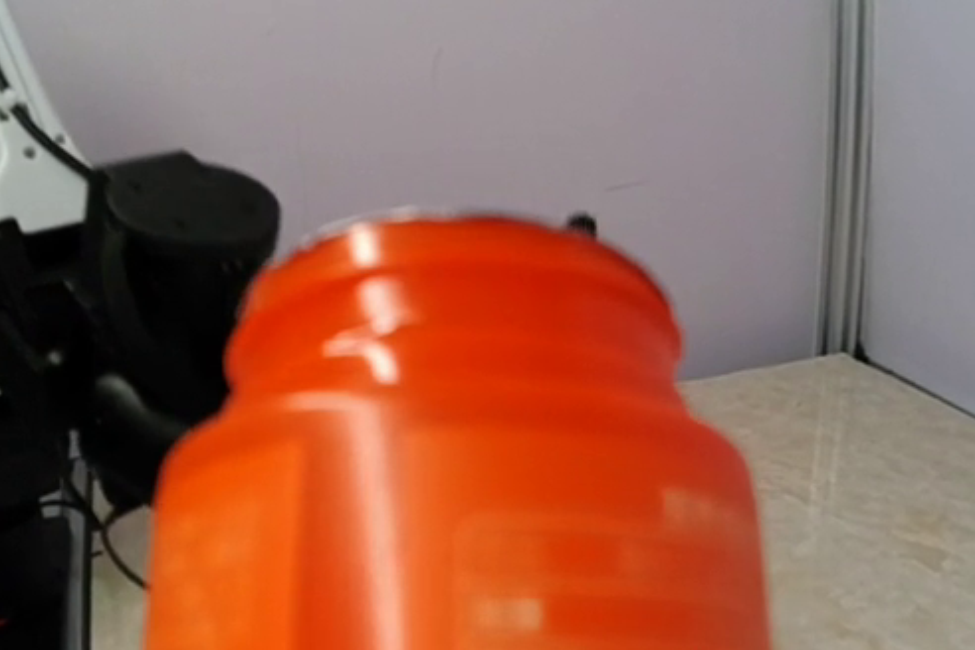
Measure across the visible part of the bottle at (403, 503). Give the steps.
Physical size ≈ 4.6 cm
Edges: (157, 503), (754, 503)
Apparent size = 754 − 157 = 597 px
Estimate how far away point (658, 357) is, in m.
0.079
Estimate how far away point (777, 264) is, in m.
0.975
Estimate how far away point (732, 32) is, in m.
0.886
